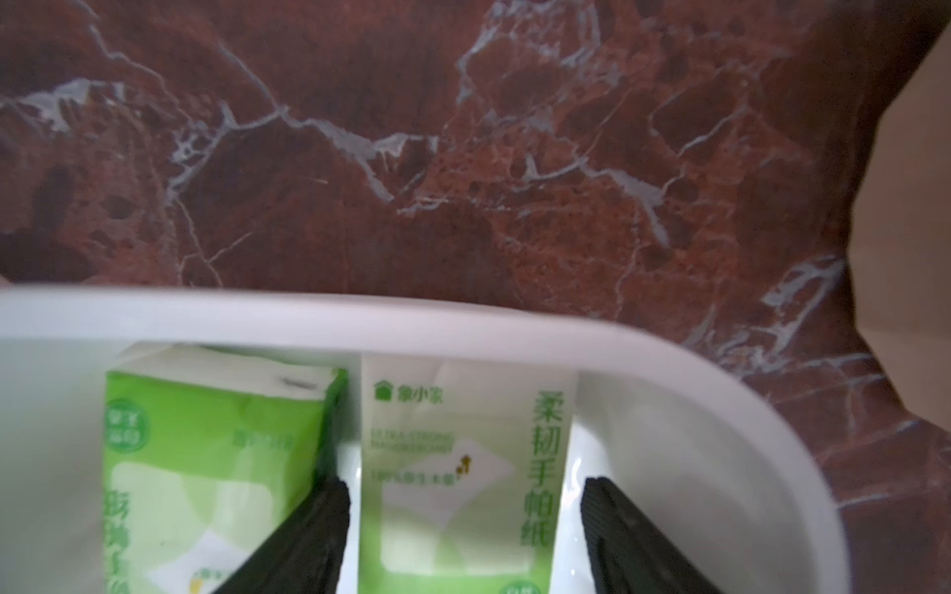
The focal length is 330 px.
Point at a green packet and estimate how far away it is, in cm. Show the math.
Pixel: (216, 436)
Edges: (104, 469), (314, 471)
Apparent span = √((314 − 104)² + (471 − 469)²) = 210 px
Physical span ≈ 5.1 cm
Depth = focal length × physical span ÷ apparent span = 330 × 5.1 ÷ 210 = 8.0 cm
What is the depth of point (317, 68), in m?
0.10
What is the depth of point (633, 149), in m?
0.10
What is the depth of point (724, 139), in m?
0.10
